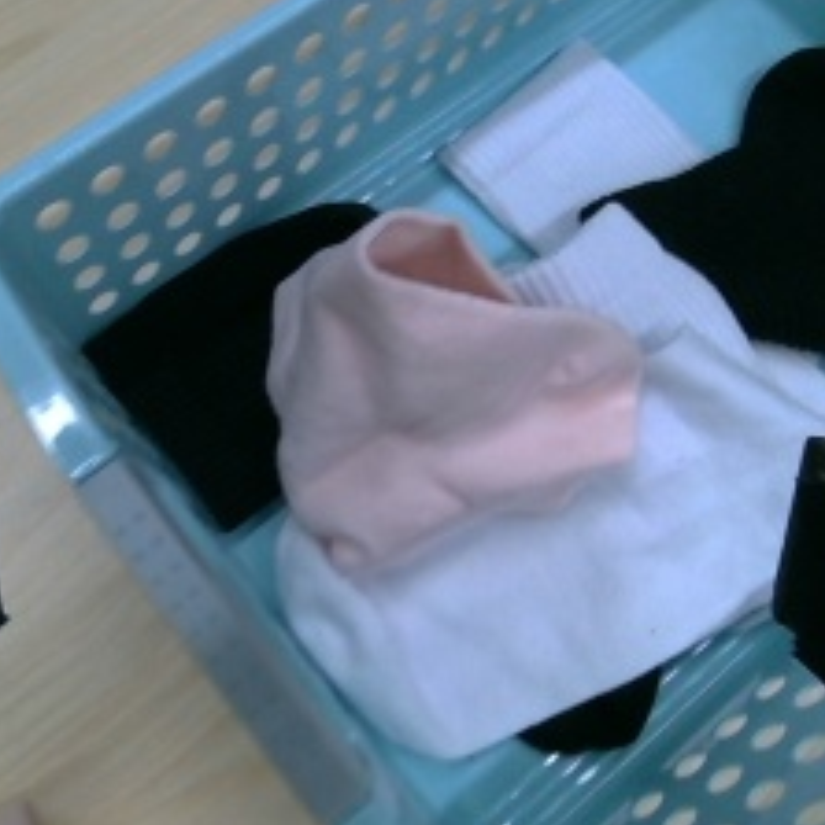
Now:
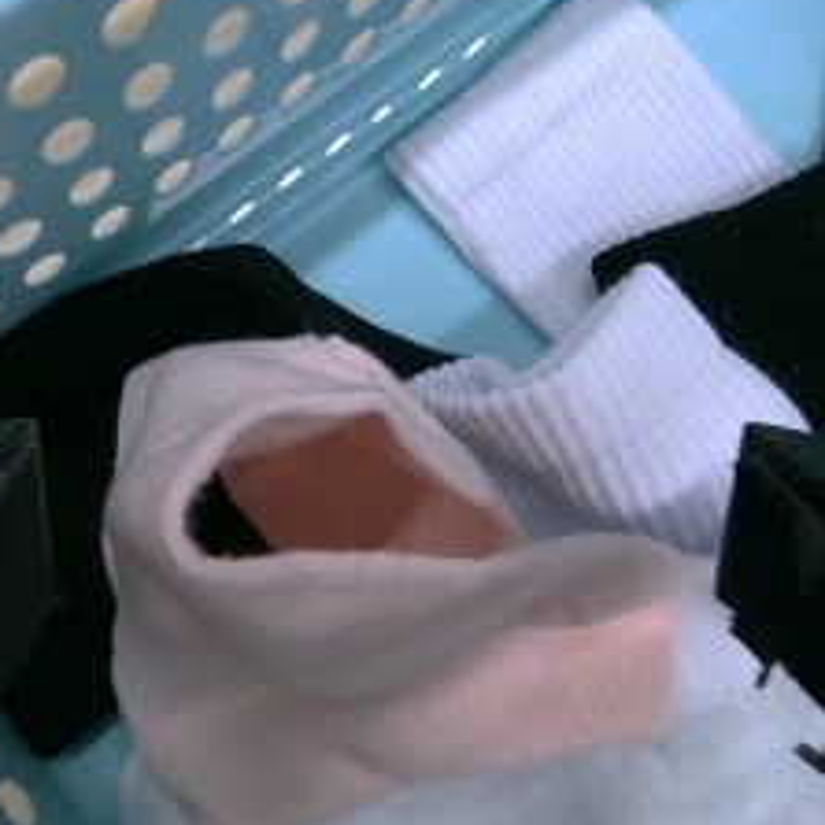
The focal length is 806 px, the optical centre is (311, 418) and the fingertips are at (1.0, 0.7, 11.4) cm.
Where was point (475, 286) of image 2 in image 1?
[500, 235]
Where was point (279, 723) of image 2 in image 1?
[393, 461]
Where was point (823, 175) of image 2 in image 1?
[731, 158]
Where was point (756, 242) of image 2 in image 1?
[686, 196]
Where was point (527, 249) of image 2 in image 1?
[535, 210]
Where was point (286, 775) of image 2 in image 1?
[398, 496]
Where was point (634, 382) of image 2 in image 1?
[606, 266]
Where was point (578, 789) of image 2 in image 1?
[588, 545]
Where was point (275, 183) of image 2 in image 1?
[368, 172]
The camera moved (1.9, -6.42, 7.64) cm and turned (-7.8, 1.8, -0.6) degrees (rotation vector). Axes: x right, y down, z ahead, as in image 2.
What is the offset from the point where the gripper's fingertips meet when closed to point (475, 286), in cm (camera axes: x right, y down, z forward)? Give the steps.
In image 1: (500, 235)
Lens distortion: small
With the camera's turn undone = (500, 235) rotated by (7.8, -1.8, 0.6) degrees = (483, 119)
Shift in y = 119 − 286 = -167 px
Pixels from centre = 119 − 418 = -299 px
Depth = (focal length × move down − pixels from centre × move ahead) / shift = (806 × (-6.42) − (-299) × 7.64) / (-167) = (-5174.52 − (-2284.36)) / (-167) = -2890.16 / (-167) = 17.3 cm
Right of the camera = (x − centre x) × depth / focal length = (475 − 311) × 17.3 / 806 = 3.5 cm
Down from the camera = (y − centre y) × depth / focal length = (286 − 418) × 17.3 / 806 = -2.8 cm
Offset = (right, down, depth) − fingertips = (3.5, -2.8, 17.3) − (1.0, 0.7, 11.4) = (2.5, -3.5, 5.9) cm
Is that point where the fingertips would close? no
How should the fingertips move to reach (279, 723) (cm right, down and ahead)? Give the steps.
In image 1: (393, 461)
Lens distortion: small
With the camera's turn undone = (393, 461) rotated by (7.8, -1.8, 0.6) degrees = (368, 352)
Shift in y = 352 − 723 = -371 px
Pixels from centre = 352 − 418 = -66 px
Depth = (focal length × move down − pixels from centre × move ahead) / shift = (806 × (-6.42) − (-66) × 7.64) / (-371) = (-5174.52 − (-504.24)) / (-371) = -4670.28 / (-371) = 12.6 cm
Right of the camera = (x − centre x) × depth / focal length = (279 − 311) × 12.6 / 806 = -0.5 cm
Down from the camera = (y − centre y) × depth / focal length = (723 − 418) × 12.6 / 806 = 4.8 cm
Offset = (right, down, depth) − fingertips = (-0.5, 4.8, 12.6) − (1.0, 0.7, 11.4) = (-1.5, 4.1, 1.2) cm
Is that point where the fingertips would close? no
